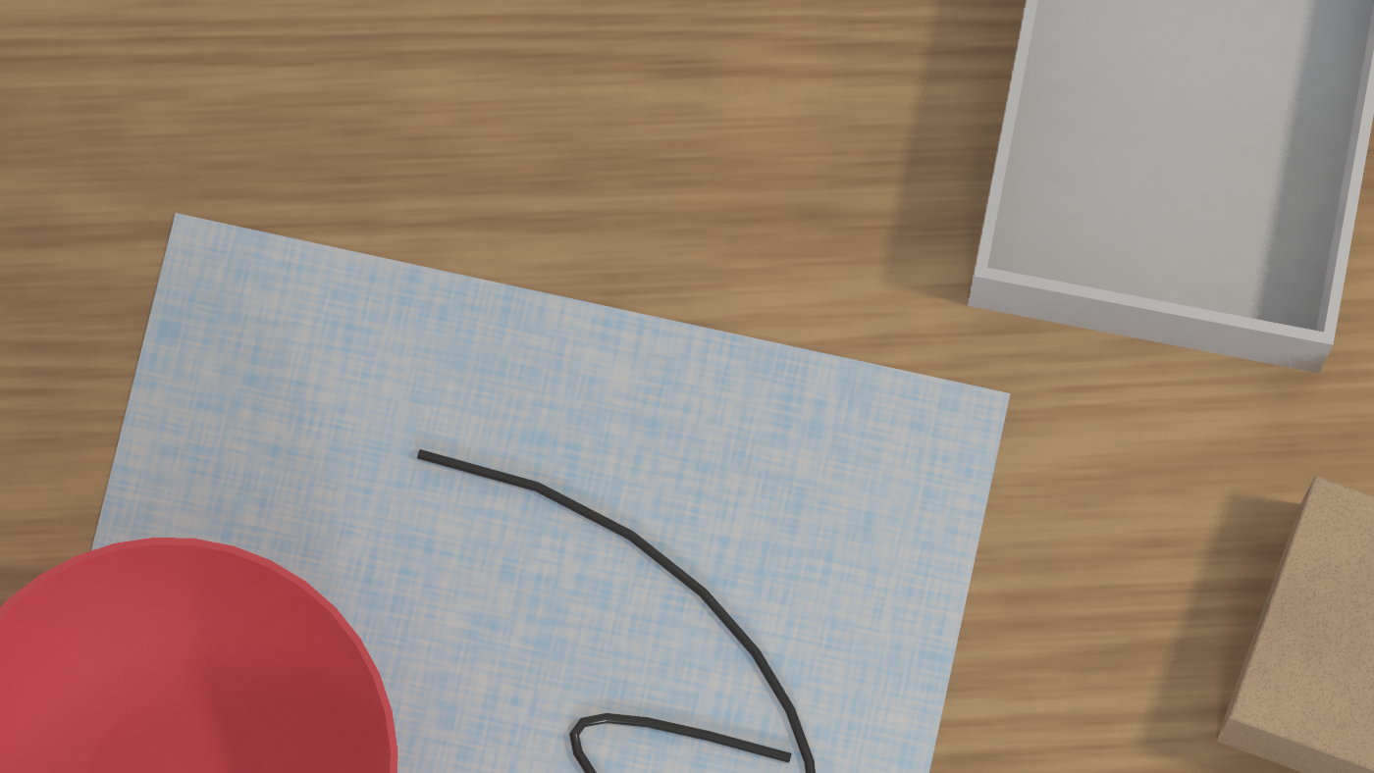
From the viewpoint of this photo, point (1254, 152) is 2.50 m away.
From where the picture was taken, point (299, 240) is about 2.49 m away.
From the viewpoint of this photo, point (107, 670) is 2.43 m away.
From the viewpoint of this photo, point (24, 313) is 2.48 m away.
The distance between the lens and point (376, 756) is 2.39 m.
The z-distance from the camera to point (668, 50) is 2.51 m.
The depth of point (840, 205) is 2.50 m.
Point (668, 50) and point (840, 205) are 0.10 m apart.
